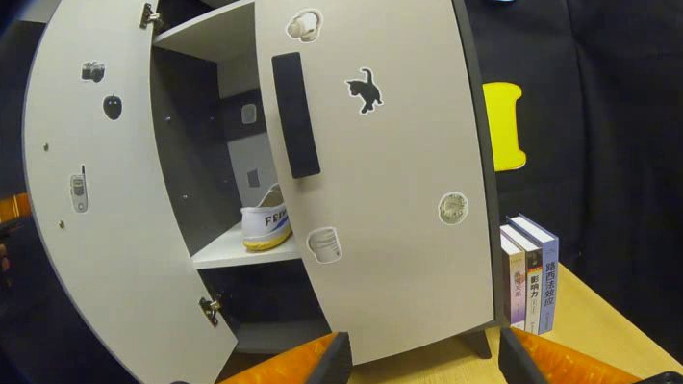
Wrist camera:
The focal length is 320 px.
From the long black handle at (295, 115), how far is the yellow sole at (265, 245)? ~22.8 cm
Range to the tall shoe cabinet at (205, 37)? ~48.7 cm
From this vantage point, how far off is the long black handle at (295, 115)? ~31.3 cm
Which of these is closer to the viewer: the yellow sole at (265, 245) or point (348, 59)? Point (348, 59)
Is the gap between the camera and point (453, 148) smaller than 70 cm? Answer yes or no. Yes
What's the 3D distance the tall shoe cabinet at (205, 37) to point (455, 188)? ~55.7 cm
